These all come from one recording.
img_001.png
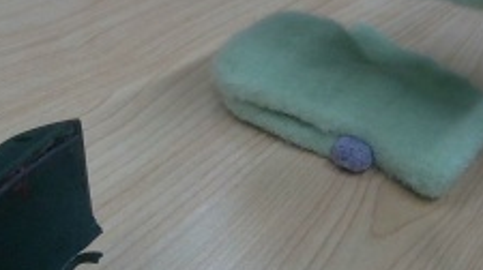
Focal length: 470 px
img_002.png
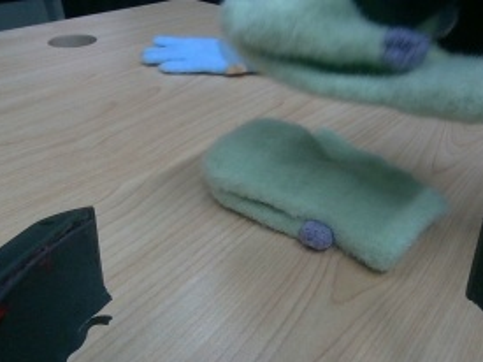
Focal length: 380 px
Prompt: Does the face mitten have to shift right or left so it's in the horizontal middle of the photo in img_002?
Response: Left.

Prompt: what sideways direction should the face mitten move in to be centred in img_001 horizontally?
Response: Left.

